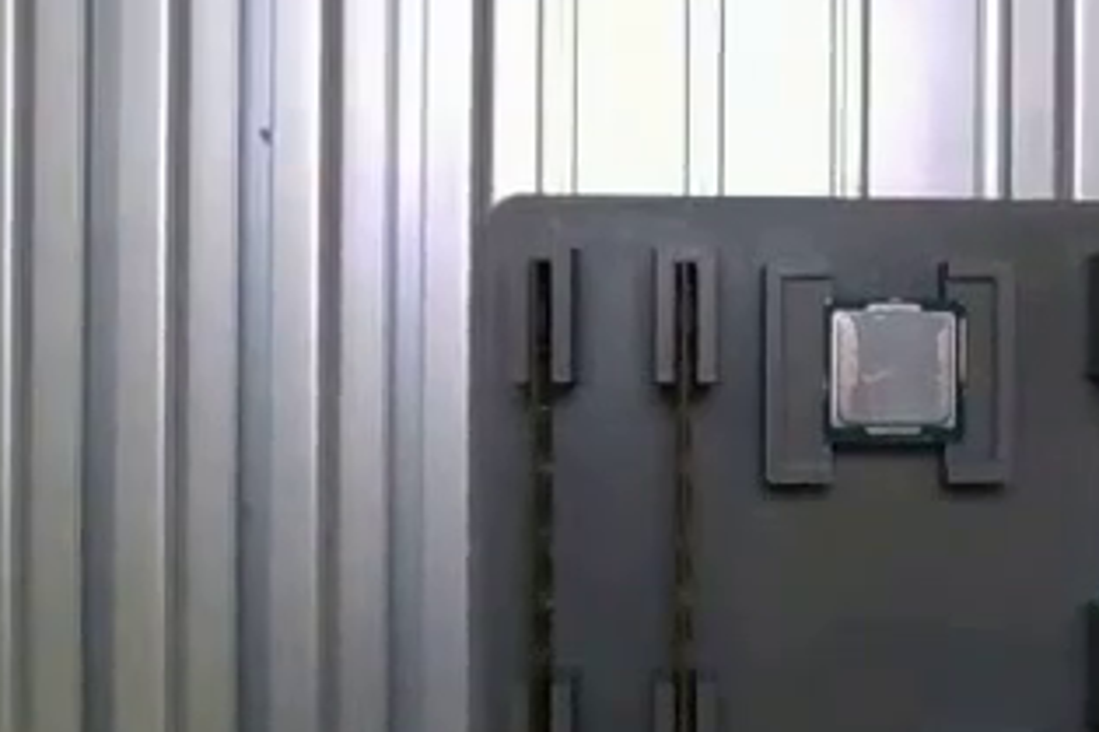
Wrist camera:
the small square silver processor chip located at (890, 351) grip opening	3 centimetres
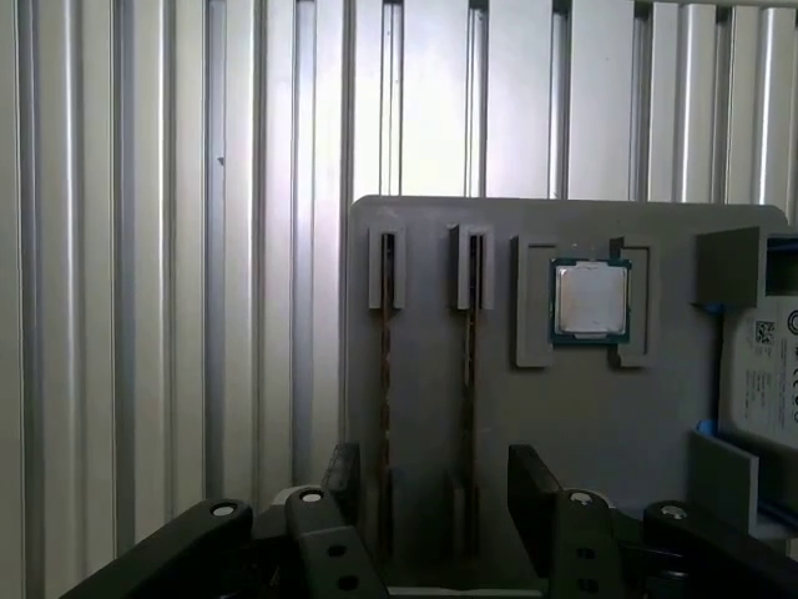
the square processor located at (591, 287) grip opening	3 centimetres
